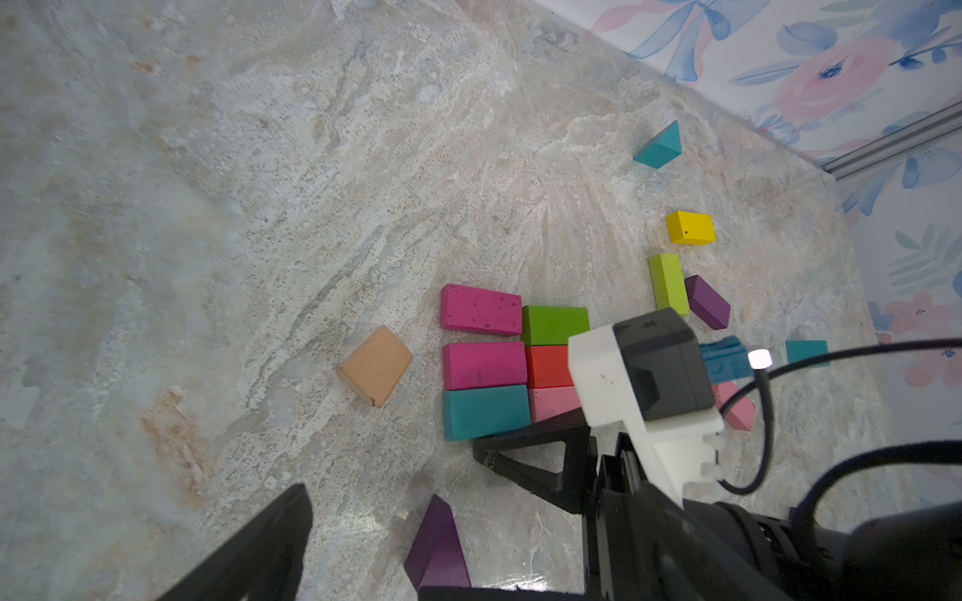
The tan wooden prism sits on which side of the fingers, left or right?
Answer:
It's left for the tan wooden prism.
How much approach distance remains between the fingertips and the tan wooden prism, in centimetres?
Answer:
About 9.4 cm, forward only.
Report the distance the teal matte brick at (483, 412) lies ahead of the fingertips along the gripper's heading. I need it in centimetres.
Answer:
The teal matte brick at (483, 412) is 10.9 cm ahead.
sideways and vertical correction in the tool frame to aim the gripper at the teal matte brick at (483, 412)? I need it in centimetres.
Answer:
Aligning the claw with the teal matte brick at (483, 412) in the end effector's frame takes 0.7 cm to the right and 7.4 cm down.
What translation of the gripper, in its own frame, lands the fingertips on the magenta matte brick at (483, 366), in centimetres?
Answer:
Measured from the fingertips in the gripper frame, the magenta matte brick at (483, 366) lies 0.7 cm to the right, 5.2 cm down and 12.8 cm forward.
